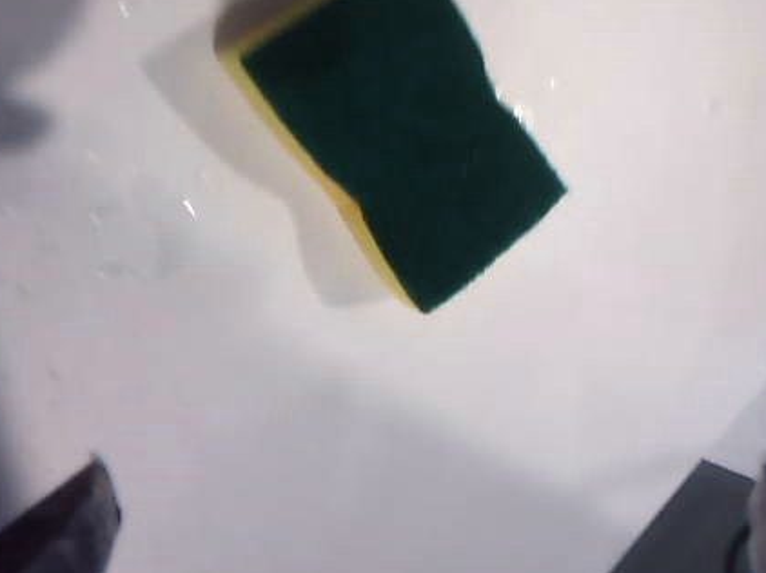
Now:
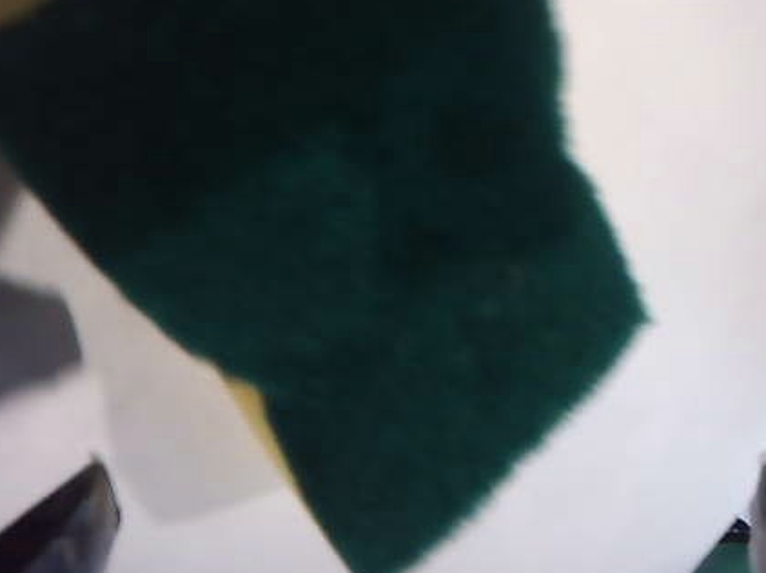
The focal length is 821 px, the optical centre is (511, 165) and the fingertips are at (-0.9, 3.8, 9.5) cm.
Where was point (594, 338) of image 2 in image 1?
[528, 192]
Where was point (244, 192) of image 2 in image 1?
[341, 102]
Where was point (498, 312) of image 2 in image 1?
[469, 172]
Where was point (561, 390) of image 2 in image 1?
[512, 218]
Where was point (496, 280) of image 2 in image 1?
[465, 156]
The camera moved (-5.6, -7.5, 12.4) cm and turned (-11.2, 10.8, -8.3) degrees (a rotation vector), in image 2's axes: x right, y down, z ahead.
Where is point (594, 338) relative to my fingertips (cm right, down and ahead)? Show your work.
In image 1: (528, 192)
Lens distortion: small
With the camera's turn undone = (528, 192) rotated by (11.2, -10.8, 8.3) degrees = (379, 20)
Disparity in y = 20 - 338 = -318 px
Pixels from centre = 20 - 165 = -145 px
Depth = (focal length × move down - pixels from centre × move ahead) / disparity = (821 × (-7.5) - (-145) × 12.4) / (-318) = (-6157.5 - (-1798)) / (-318) = -4359.5 / (-318) = 13.7 cm
Right of the camera = (x - centre x) × depth / focal length = (594 - 511) × 13.7 / 821 = 1.4 cm
Down from the camera = (y - centre y) × depth / focal length = (338 - 165) × 13.7 / 821 = 2.9 cm
Offset = (right, down, depth) - fingertips = (1.4, 2.9, 13.7) - (-0.9, 3.8, 9.5) = (2.3, -0.9, 4.2) cm
Is that point where the fingertips would close? no
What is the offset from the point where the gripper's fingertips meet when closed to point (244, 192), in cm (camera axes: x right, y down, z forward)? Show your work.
In image 1: (341, 102)
Lens distortion: small
With the camera's turn undone = (341, 102) rotated by (11.2, -10.8, 8.3) degrees = (185, -112)
Disparity in y = -112 - 192 = -304 px
Pixels from centre = -112 - 165 = -277 px
Depth = (focal length × move down - pixels from centre × move ahead) / disparity = (821 × (-7.5) - (-277) × 12.4) / (-304) = (-6157.5 - (-3434.8)) / (-304) = -2722.7 / (-304) = 9.0 cm
Right of the camera = (x - centre x) × depth / focal length = (244 - 511) × 9.0 / 821 = -2.9 cm
Down from the camera = (y - centre y) × depth / focal length = (192 - 165) × 9.0 / 821 = 0.3 cm
Offset = (right, down, depth) - fingertips = (-2.9, 0.3, 9.0) - (-0.9, 3.8, 9.5) = (-2.0, -3.5, -0.5) cm
Is that point where the fingertips would close? no
